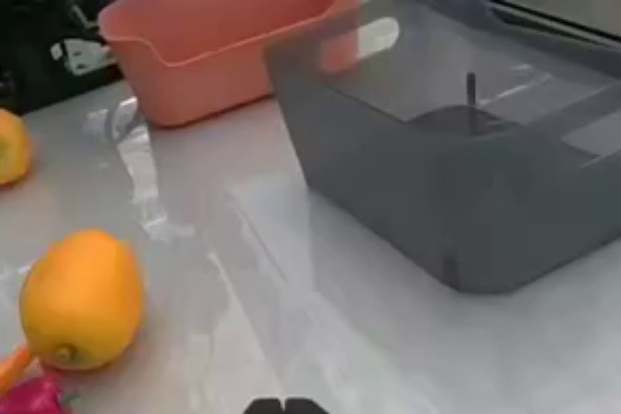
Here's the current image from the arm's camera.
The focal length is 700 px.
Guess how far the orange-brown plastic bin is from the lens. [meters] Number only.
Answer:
0.629
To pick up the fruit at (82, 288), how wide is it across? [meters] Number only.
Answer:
0.055
